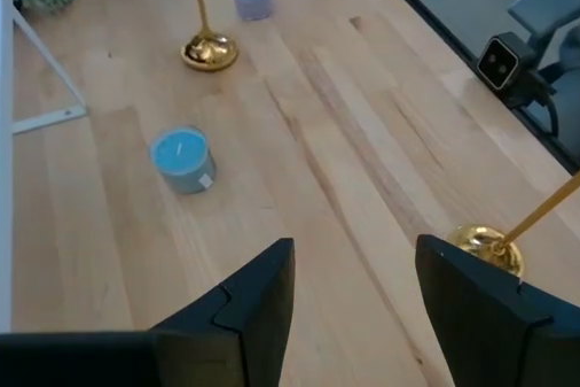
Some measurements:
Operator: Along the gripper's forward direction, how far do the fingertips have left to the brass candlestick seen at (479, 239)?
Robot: 18.9 cm or so.
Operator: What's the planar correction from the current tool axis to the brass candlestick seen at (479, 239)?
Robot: It's 12.9 cm right and 9.9 cm down.
